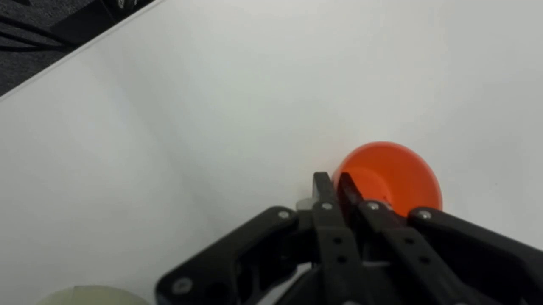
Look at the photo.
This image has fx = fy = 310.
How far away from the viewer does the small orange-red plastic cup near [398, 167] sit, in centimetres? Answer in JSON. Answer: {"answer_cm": 19.2}
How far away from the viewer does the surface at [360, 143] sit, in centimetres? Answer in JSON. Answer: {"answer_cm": 21.5}
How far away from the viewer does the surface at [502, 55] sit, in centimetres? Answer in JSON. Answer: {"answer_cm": 20.9}
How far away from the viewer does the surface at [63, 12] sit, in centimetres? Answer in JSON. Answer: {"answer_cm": 81.8}
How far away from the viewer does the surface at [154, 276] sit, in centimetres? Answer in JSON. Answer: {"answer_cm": 22.5}
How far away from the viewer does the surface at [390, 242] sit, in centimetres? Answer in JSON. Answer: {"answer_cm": 9.7}
